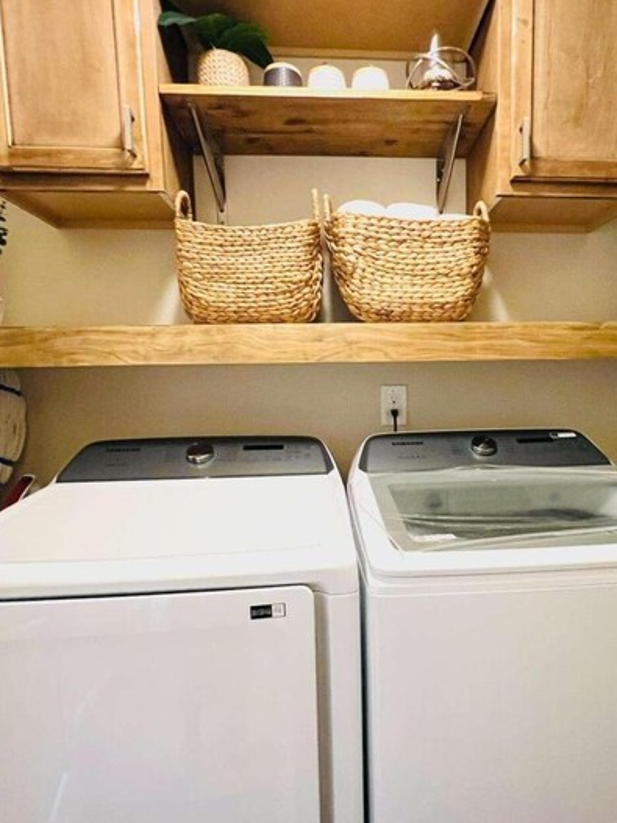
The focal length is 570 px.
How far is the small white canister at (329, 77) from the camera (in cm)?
140.1
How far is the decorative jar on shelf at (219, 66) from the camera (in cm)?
137.8
